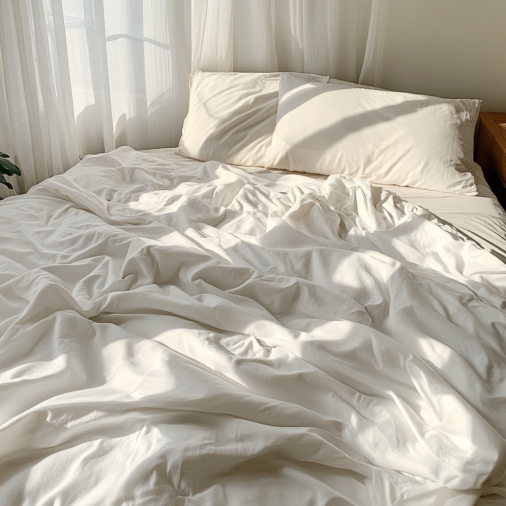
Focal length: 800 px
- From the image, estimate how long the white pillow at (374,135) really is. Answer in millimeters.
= 680
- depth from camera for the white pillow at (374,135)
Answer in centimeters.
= 272.3
